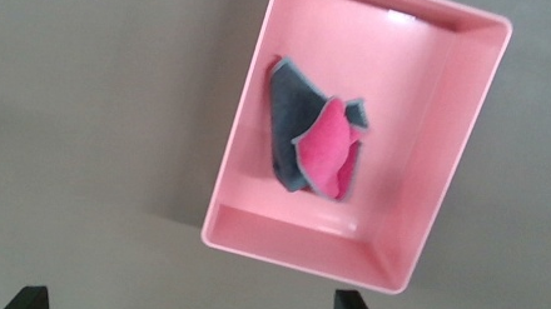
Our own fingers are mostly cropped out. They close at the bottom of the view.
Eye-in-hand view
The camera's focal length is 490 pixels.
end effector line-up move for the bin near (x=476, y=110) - 270 millimetres right / 35 millimetres up
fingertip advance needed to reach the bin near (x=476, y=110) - 339 millimetres
